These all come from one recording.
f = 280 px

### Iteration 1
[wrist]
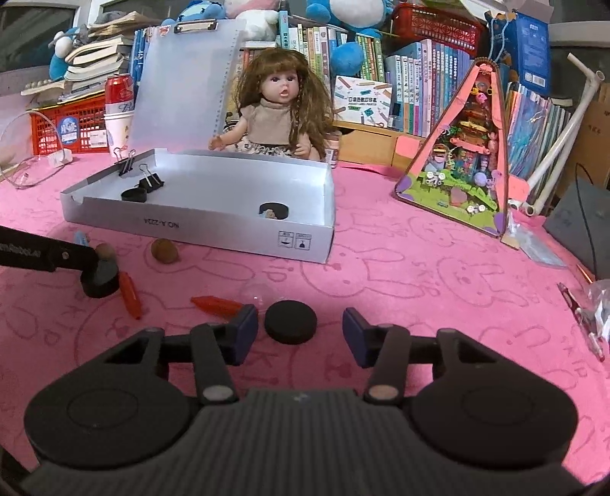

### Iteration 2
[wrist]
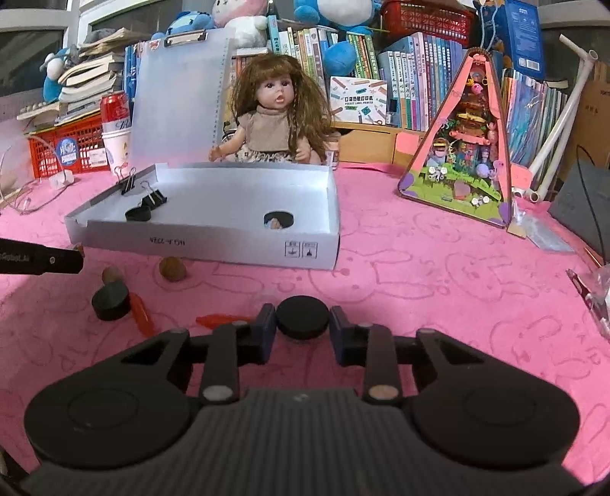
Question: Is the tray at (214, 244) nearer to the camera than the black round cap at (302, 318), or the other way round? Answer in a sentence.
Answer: The black round cap is the nearer one.

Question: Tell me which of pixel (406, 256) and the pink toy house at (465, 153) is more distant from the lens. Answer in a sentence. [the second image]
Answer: That would be the pink toy house at (465, 153).

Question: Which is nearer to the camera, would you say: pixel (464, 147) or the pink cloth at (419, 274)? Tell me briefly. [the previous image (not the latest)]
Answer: Looks like the pink cloth at (419, 274).

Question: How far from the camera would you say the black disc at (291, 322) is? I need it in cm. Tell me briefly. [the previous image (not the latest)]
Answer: 17.1 cm.

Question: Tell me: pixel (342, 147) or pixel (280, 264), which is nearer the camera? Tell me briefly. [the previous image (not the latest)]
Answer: Pixel (280, 264), by the look of it.

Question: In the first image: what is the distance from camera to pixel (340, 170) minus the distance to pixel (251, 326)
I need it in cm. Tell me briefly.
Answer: By about 42.3 cm.

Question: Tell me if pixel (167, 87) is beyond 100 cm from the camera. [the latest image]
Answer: No.

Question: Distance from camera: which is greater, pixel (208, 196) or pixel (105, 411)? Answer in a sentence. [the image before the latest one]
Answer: Pixel (208, 196) is further.

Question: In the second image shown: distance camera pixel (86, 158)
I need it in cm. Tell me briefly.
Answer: Looks like 54.7 cm.

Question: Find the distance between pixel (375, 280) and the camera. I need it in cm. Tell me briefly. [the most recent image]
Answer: 23.4 cm from the camera.

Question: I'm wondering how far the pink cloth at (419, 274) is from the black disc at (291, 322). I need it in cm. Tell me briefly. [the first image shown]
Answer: About 14.1 cm.

